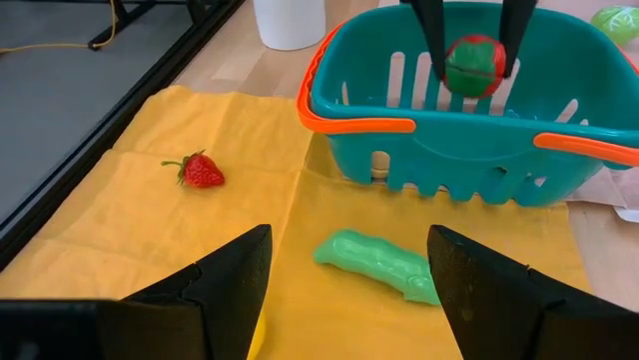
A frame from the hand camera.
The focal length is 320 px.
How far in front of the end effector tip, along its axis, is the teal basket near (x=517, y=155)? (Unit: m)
It's 0.088 m.

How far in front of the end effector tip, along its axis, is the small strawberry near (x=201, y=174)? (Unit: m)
It's 0.171 m.

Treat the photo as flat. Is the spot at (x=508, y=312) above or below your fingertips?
The spot at (x=508, y=312) appears below the fingertips in the photo.

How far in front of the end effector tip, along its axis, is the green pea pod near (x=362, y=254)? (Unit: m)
It's 0.091 m.

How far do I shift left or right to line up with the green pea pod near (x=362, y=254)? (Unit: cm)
Approximately 1.7 cm right.

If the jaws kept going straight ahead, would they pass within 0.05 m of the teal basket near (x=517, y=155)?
no

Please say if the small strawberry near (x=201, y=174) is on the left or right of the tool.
Left, I think.

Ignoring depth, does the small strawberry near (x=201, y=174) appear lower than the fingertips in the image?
No.

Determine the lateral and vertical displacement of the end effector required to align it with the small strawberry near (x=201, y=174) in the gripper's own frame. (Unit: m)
Shift 0.117 m left and 0.034 m down.

